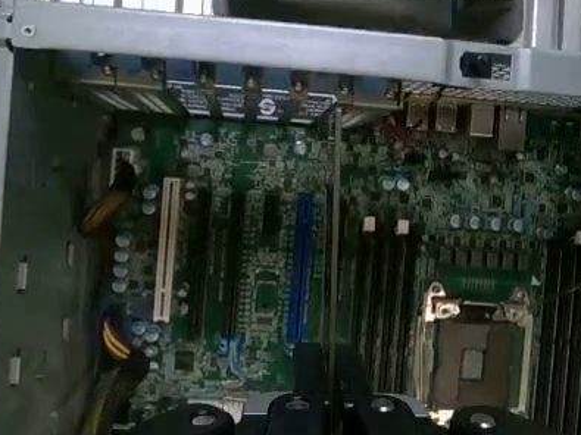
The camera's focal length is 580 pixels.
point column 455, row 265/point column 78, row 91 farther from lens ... point column 455, row 265
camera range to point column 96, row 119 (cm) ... 32.3
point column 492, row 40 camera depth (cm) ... 38.8
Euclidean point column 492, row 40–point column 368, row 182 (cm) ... 13.4
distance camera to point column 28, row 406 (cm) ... 25.6
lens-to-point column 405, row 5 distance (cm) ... 37.5
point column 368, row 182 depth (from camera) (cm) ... 36.7
